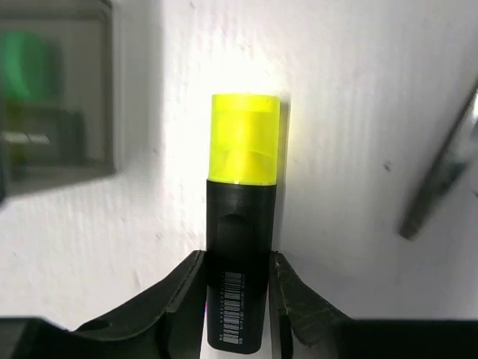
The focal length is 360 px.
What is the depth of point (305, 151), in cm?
14.1
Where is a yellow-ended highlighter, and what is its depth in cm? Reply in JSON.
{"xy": [244, 120], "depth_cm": 12.4}
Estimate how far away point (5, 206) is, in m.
0.17
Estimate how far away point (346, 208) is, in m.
0.14
